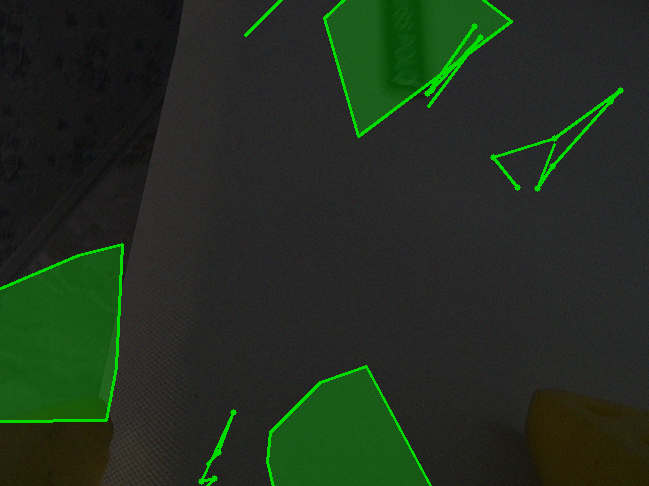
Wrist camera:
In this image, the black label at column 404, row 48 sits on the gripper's right.
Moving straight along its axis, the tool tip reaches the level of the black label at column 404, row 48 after 10.8cm.
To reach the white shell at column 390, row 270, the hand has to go right.
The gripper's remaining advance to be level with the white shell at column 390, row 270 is 3.9cm.
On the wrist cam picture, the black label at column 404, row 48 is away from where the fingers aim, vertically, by 7.5cm up.
